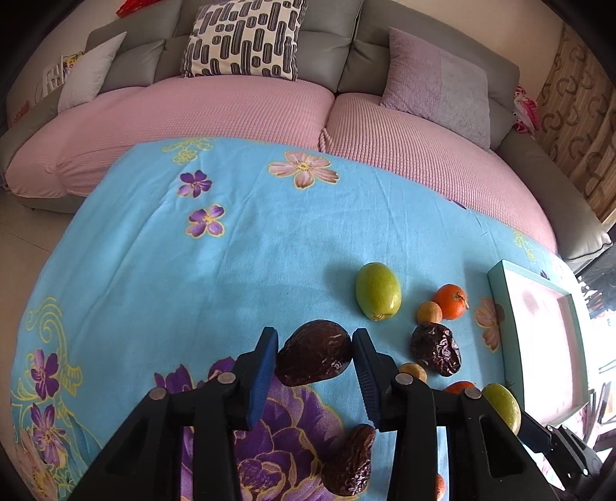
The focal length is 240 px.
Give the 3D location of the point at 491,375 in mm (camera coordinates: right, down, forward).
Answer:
(193, 111, 182)

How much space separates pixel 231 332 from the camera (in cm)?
16.6

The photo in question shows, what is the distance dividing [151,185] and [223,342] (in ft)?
0.688

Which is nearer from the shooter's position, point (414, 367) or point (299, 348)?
point (299, 348)

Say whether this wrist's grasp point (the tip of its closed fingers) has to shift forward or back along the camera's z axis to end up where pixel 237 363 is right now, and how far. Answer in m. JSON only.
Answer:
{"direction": "back", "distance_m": 0.041}

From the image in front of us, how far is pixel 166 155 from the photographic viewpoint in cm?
25.3

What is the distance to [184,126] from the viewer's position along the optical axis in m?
0.335

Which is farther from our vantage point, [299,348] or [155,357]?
[155,357]

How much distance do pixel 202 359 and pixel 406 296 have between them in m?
0.188

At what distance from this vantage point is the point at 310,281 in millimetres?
204

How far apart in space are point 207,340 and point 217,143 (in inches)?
10.61

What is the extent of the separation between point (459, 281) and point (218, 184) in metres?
0.300

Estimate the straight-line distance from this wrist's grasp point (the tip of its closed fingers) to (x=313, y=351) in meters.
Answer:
0.022

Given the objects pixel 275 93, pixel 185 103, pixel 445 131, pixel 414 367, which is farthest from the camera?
pixel 445 131

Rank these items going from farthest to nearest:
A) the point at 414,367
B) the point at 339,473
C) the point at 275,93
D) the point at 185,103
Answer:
the point at 275,93
the point at 185,103
the point at 414,367
the point at 339,473

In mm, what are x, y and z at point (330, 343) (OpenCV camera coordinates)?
(9, 35, 111)

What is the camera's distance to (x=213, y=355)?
0.153 m

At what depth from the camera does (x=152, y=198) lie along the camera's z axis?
0.696 feet

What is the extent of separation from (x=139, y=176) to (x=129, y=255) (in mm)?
129

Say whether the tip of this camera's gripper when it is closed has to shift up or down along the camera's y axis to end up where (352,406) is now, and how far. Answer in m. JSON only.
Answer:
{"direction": "down", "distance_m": 0.065}

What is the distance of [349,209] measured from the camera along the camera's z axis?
25.7 cm

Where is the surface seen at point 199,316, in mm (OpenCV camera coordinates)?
(-88, 34, 166)

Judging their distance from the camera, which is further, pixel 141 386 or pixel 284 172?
pixel 284 172

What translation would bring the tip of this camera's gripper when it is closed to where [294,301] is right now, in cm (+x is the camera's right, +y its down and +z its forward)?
(-1.4, -1.0, 6.0)

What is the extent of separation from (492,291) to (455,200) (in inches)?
8.38

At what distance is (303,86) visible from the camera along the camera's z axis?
54.0 centimetres

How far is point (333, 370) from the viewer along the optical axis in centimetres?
11.3
